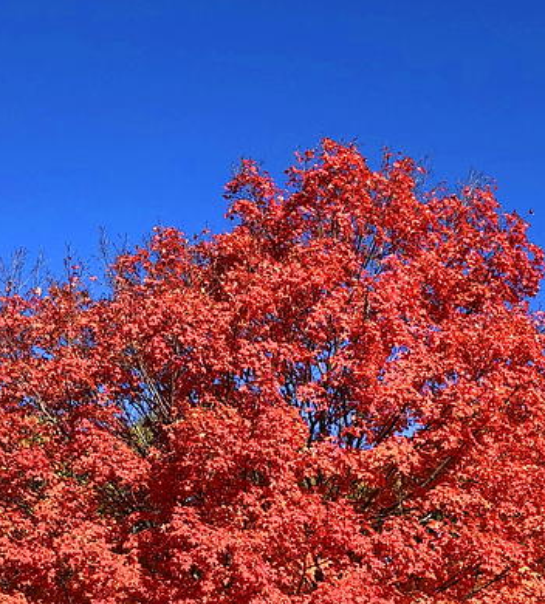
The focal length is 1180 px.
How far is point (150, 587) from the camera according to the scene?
501 inches

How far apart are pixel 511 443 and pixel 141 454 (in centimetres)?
500

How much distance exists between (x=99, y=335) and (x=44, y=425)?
55.1 inches

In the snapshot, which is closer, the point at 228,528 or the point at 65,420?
the point at 228,528

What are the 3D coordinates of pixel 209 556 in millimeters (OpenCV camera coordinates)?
(-666, 2687, 12284)

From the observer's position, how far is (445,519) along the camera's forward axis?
14298 millimetres

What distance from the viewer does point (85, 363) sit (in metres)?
15.3

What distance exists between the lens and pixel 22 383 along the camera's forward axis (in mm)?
15252

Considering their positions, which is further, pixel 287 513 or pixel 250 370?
pixel 250 370

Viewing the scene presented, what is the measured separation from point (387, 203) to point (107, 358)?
4.43 metres

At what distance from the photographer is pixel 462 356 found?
14.6 m

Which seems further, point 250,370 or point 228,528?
point 250,370

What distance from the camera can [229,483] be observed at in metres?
13.1

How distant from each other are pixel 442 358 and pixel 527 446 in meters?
1.49

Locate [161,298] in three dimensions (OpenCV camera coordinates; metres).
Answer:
(-1.40, -0.04, 15.07)

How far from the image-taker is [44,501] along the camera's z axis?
1407cm

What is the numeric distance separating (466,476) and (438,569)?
1228 millimetres

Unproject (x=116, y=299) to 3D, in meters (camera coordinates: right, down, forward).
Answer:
(-2.06, -0.02, 15.77)

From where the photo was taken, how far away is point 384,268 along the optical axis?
640 inches

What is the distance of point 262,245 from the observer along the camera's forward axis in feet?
54.4

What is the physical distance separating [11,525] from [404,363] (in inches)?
199
